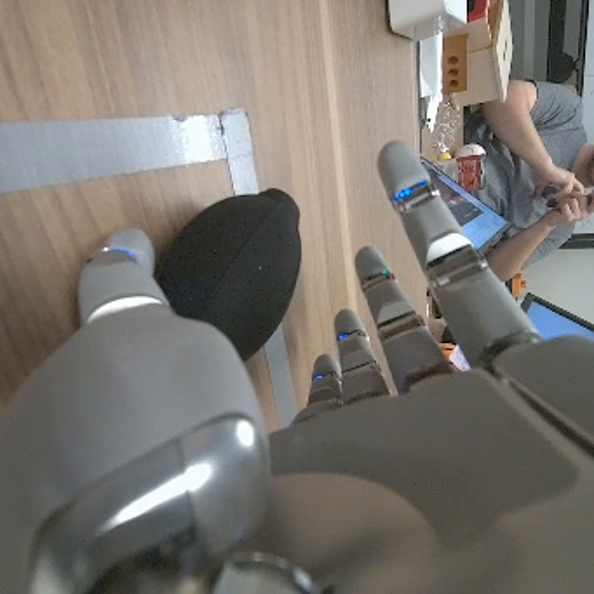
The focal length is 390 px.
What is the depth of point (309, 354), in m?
0.257
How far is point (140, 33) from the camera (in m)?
0.149
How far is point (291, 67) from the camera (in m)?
0.224
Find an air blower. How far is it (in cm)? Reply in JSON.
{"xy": [232, 267], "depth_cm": 13.3}
